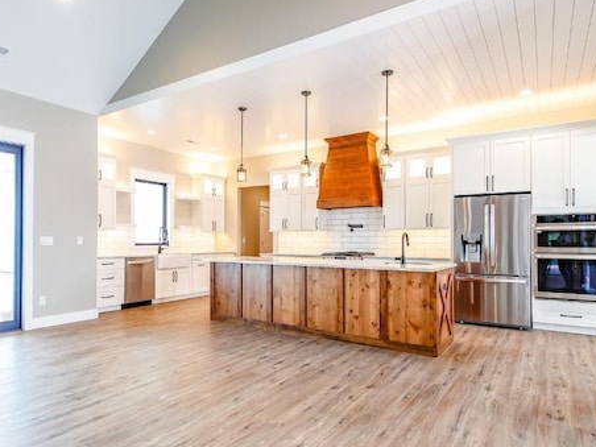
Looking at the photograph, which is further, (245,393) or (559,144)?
(559,144)

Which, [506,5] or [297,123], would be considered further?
[297,123]

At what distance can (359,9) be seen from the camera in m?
3.16

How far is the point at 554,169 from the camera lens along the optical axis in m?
5.25

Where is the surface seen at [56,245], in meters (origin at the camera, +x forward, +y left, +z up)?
(5.04, 3.23, -0.30)

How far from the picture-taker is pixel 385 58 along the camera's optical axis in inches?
164

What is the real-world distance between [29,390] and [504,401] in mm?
3494

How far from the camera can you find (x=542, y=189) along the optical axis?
5300 mm

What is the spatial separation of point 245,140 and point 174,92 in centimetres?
278

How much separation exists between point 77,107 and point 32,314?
281cm

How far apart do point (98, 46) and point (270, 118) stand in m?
2.47

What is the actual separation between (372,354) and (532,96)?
13.0 ft

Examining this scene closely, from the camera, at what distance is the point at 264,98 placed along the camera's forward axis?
206 inches

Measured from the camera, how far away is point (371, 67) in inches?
173

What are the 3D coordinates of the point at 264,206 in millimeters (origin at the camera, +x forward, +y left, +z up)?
(9523, 841, 403)

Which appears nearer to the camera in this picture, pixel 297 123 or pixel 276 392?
pixel 276 392

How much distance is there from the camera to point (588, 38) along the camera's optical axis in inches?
153

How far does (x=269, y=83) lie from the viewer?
4.75 meters

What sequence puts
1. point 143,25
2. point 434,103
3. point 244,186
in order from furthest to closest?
1. point 244,186
2. point 434,103
3. point 143,25

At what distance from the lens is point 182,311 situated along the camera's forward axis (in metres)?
6.25

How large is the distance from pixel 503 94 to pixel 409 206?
2064mm

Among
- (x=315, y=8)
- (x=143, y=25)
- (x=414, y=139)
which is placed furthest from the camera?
(x=414, y=139)

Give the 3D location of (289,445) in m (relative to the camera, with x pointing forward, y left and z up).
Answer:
(2.13, 0.05, -1.24)
